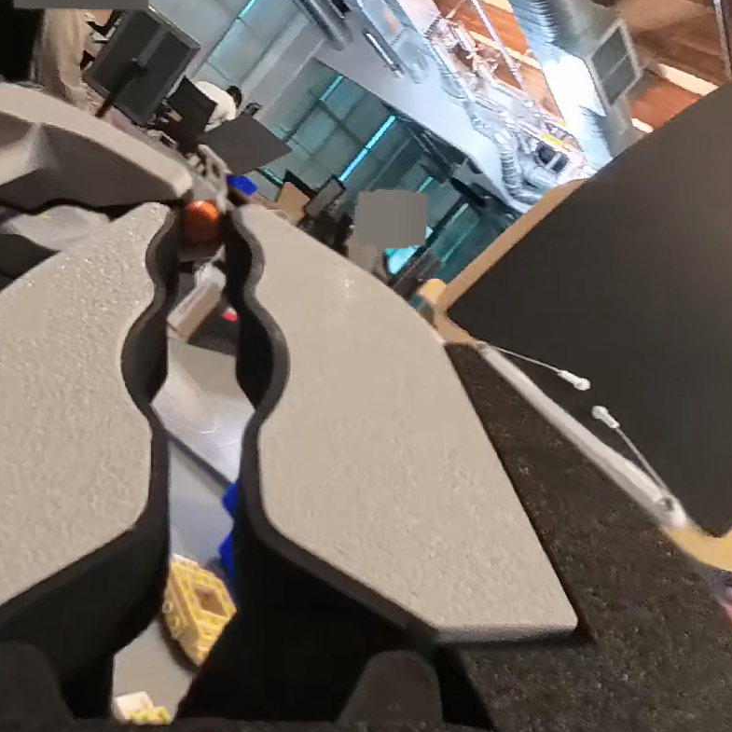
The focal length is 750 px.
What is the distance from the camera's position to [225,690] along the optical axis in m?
0.271

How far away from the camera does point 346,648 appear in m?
0.075

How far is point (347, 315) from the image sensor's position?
10.2 cm

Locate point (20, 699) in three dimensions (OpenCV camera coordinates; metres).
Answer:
(-0.027, 0.025, 0.057)

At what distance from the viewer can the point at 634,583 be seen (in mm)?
78

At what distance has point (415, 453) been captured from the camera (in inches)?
3.35

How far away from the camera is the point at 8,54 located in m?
2.150

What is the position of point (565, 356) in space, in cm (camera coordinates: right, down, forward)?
(17.1, -1.5, 74.5)

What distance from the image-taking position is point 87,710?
0.756 ft

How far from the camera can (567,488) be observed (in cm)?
8.5

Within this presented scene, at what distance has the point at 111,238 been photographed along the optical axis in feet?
0.355
